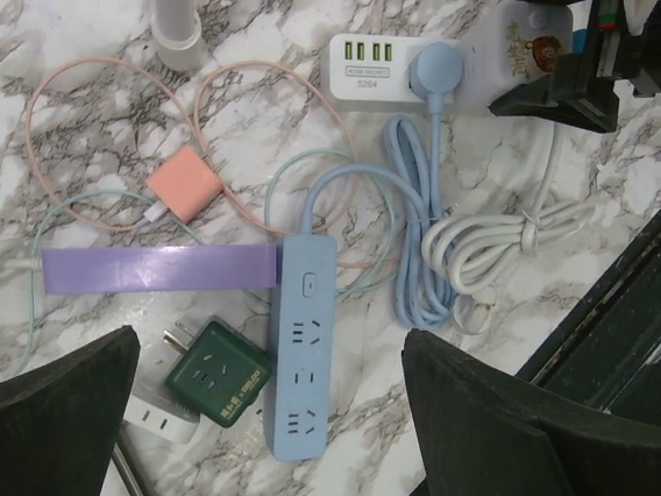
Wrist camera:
**OK, so which way does the white adapter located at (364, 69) need to be slid to line up with the gripper, left or right in this view?**
left

**Relative to the light blue power strip located at (303, 309), is the gripper on the right or the left in this photo?**
left

**Hey, the place where the white adapter located at (364, 69) is: how would the purple strip located at (227, 267) have to move to get there, in the camera's left/right, up/down and forward/back? I need it in cm. Positive means right and up and forward.**
[10.0, 15.2, 3.0]

**Would 9 cm of travel straight ahead put the fingertips further forward than the light blue power strip located at (303, 309)?**
no

**To head to the light blue power strip located at (303, 309), should the white adapter move down or up in the image?**
down

